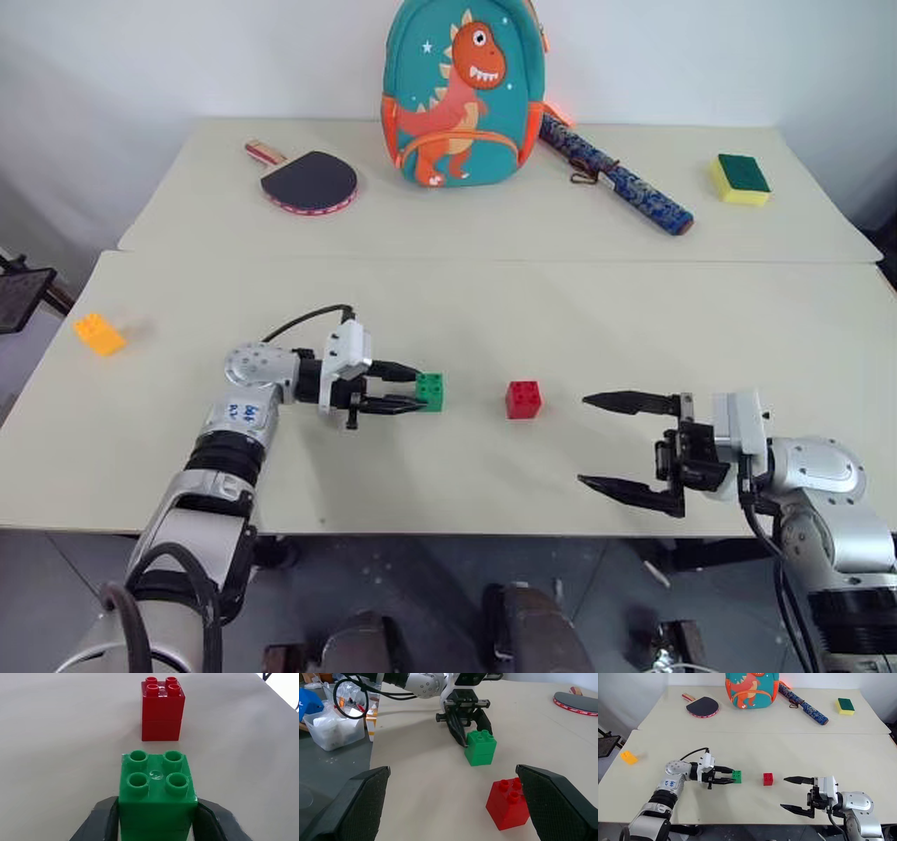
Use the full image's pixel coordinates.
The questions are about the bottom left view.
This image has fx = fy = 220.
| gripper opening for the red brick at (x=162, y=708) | 31 mm |
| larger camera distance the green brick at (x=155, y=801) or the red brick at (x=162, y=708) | The red brick |
